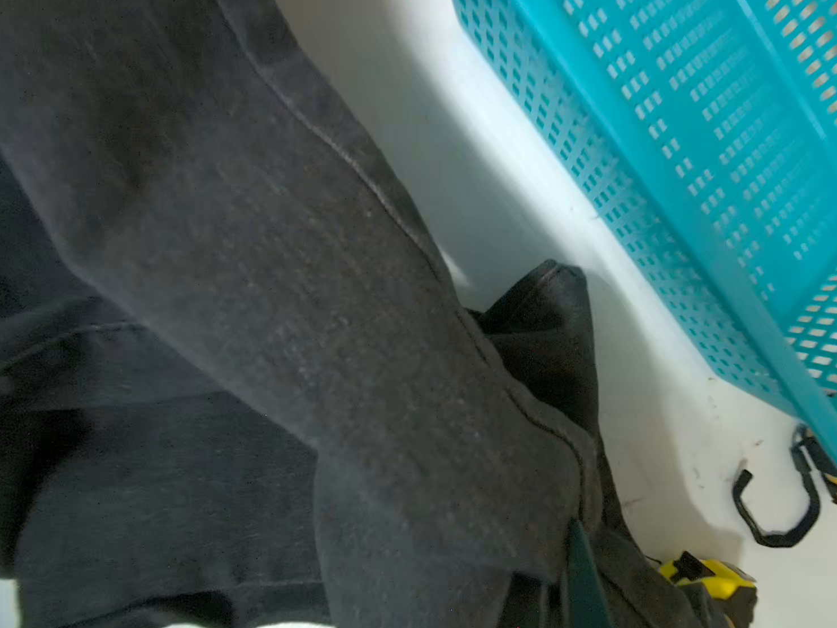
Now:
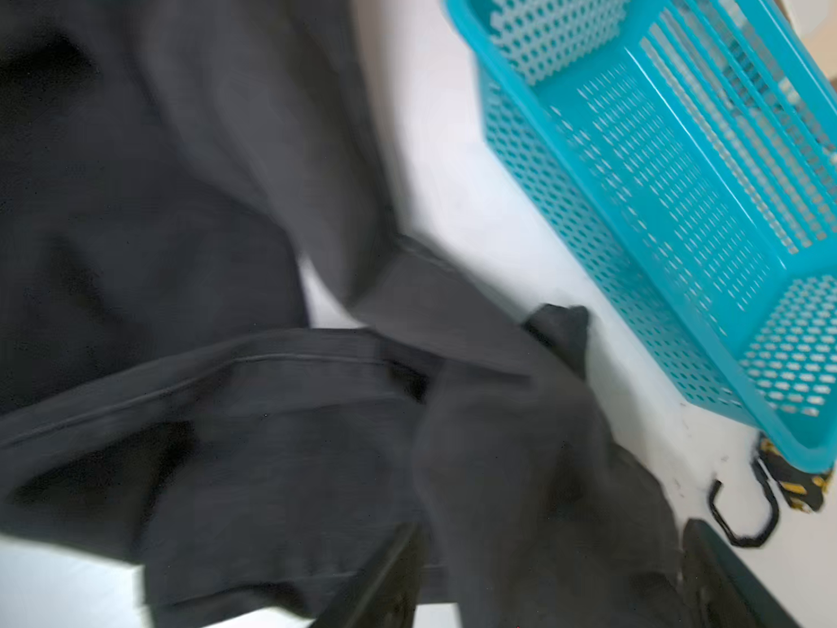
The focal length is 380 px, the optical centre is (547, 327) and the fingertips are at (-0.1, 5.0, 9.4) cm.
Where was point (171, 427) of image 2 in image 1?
[41, 416]
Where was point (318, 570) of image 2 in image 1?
[248, 578]
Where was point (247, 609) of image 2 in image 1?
[155, 627]
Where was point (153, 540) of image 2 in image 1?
[27, 555]
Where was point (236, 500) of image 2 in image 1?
[135, 503]
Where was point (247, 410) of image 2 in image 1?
[122, 396]
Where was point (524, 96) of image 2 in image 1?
out of view
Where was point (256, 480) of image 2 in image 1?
[157, 479]
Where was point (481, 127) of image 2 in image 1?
[455, 2]
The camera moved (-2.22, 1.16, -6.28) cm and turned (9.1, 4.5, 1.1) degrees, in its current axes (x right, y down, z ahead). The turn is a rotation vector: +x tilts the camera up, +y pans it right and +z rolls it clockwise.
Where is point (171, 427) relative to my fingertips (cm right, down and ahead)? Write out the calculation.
Match in image 1: (41, 416)
Lens distortion: small
Corrected for the turn = (41, 416) rotated by (-9.1, -4.5, -1.1) degrees = (-84, 511)
Shift in x = -84 − 171 = -255 px
Pixels from centre = -84 − 547 = -631 px
Depth = (focal length × move right − pixels from centre × move ahead) ÷ shift = (380 × (-2.22) − (-631) × (-6.28)) ÷ (-255) = (-843.6 − 3962.68) ÷ (-255) = -4806.28 ÷ (-255) = 18.8 cm
Right of the camera ≈ -18.7 cm
Down from the camera ≈ 4.6 cm
Offset = (right, down, depth) − fingertips = (-18.7, 4.6, 18.8) − (-0.1, 5.0, 9.4) = (-18.6, -0.4, 9.4) cm
Between the fingers? no
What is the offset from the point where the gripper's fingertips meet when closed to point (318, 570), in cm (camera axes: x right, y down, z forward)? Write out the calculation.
Match in image 1: (248, 578)
Lens distortion: small
Corrected for the turn = (248, 578) rotated by (-9.1, -4.5, -1.1) degrees = (155, 708)
Shift in x = 155 − 318 = -163 px
Pixels from centre = 155 − 547 = -392 px
Depth = (focal length × move right − pixels from centre × move ahead) ÷ shift = (380 × (-2.22) − (-392) × (-6.28)) ÷ (-163) = (-843.6 − 2461.76) ÷ (-163) = -3305.36 ÷ (-163) = 20.3 cm
Right of the camera ≈ -12.3 cm
Down from the camera ≈ 12.2 cm
Offset = (right, down, depth) − fingertips = (-12.3, 12.2, 20.3) − (-0.1, 5.0, 9.4) = (-12.2, 7.2, 10.9) cm
Between the fingers? no
